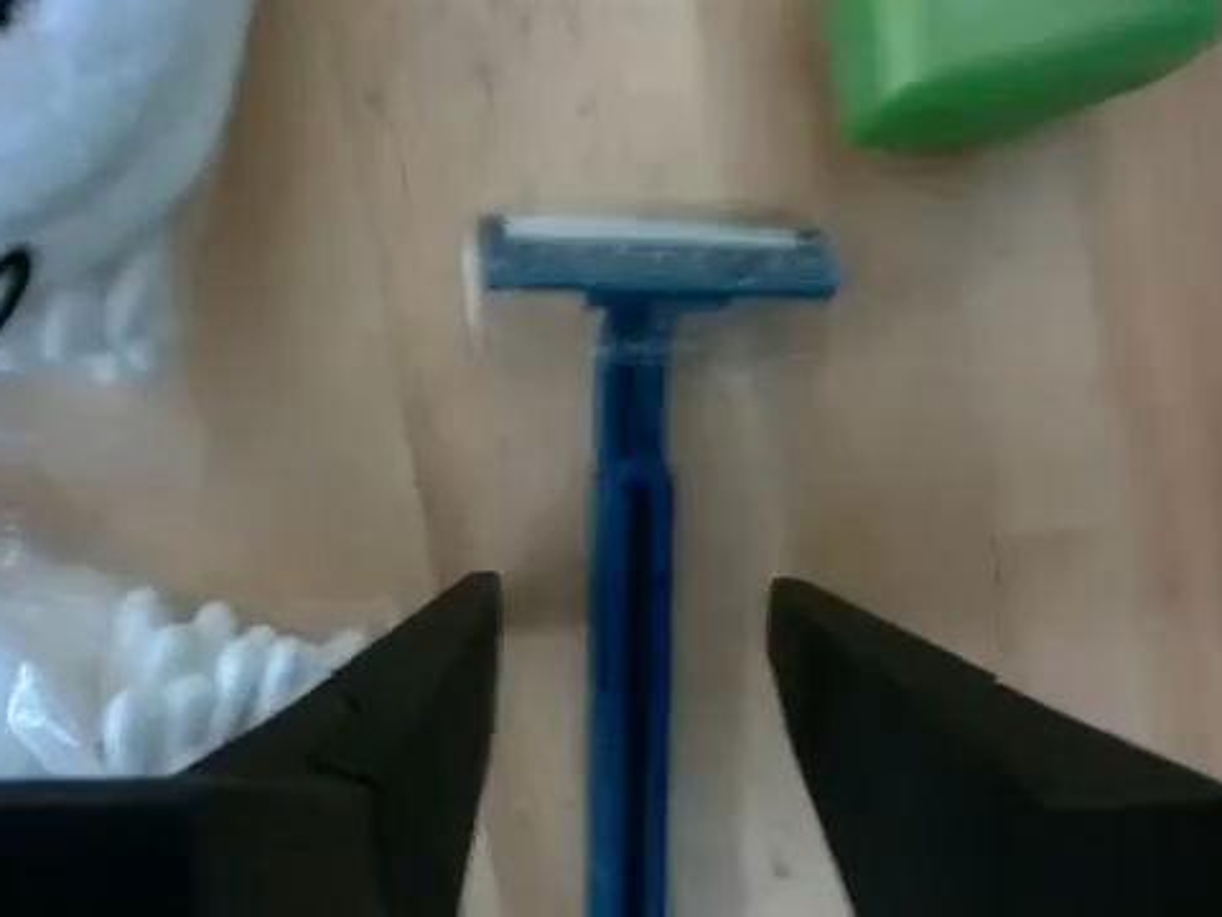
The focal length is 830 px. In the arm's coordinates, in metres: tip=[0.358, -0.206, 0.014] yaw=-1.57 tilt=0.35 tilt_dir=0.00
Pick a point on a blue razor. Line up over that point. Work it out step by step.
Blue razor: pixel (627, 510)
Spot straight below the gripper: (638, 611)
Error right in the image ~ -0.001 m
Error up in the image ~ 0.014 m
Image right, in the arm's axes = (cos(yaw), sin(yaw)) = (cos(-1.57), sin(-1.57)) = (0.001, -1.000)
Image up, in the arm's axes = (-sin(yaw), cos(yaw)) = (1.000, 0.001)
Move = error right * image right + error up * image up = -0.001 * (0.001, -1.000) + 0.014 * (1.000, 0.001) = (0.014, 0.001) m
Target = tip + move = (0.358, -0.206) + (0.014, 0.001) = (0.372, -0.205) m
Distance to move = sqrt(0.014**2 + 0.001**2) = 0.014 m
Already lined up (within 0.02 m)? 0.014 < 0.02, so yes
